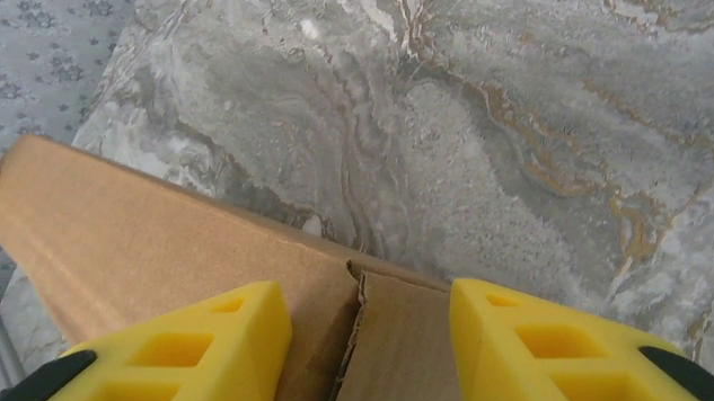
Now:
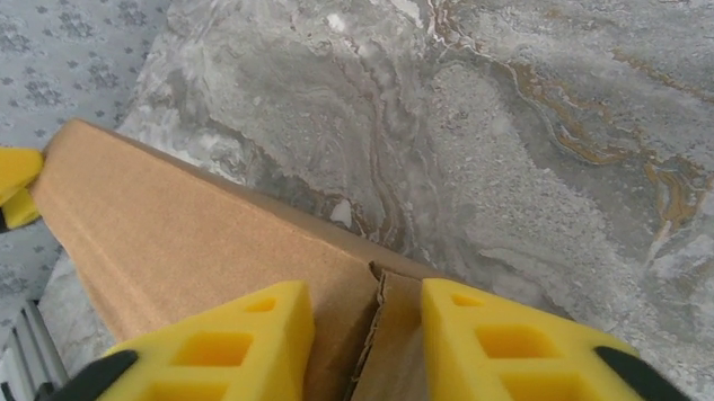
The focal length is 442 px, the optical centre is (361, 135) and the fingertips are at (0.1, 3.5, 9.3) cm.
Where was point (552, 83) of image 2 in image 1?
[523, 110]
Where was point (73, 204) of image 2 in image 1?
[31, 222]
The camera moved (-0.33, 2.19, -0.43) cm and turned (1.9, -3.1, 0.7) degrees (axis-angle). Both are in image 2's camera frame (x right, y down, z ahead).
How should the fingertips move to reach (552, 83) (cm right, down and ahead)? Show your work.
Match in image 1: (523, 110)
Lens distortion: small
Corrected for the turn = (523, 110) rotated by (-1.9, 3.1, -0.7) degrees = (550, 122)
Parallax in y = 122 - 83 = 39 px
Pixels from centre = 122 - 135 = -13 px
Depth = (focal length * move down - pixels from centre * move ahead) / parallax = (442 * 2.19 - (-13) * (-0.43)) / 39 = (967.98 - 5.59) / 39 = 962.39 / 39 = 24.7 cm
Right of the camera = (x - centre x) * depth / focal length = (552 - 361) * 24.7 / 442 = 10.7 cm
Down from the camera = (y - centre y) * depth / focal length = (83 - 135) * 24.7 / 442 = -2.9 cm
From the fingertips = (right, down, depth) - fingertips = (10.7, -2.9, 24.7) - (0.1, 3.5, 9.3) = (10.6, -6.4, 15.4) cm
Would the fingertips close on that exact spot? no
